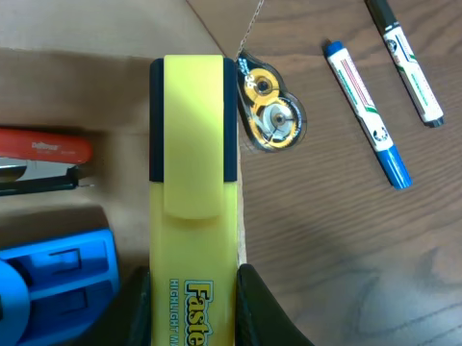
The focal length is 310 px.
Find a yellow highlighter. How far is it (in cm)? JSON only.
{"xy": [192, 80], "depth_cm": 7.9}
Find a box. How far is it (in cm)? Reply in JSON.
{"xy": [30, 63], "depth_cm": 10.8}
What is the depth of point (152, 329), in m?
0.082
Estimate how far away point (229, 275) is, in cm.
8.1
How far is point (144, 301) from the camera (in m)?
0.075
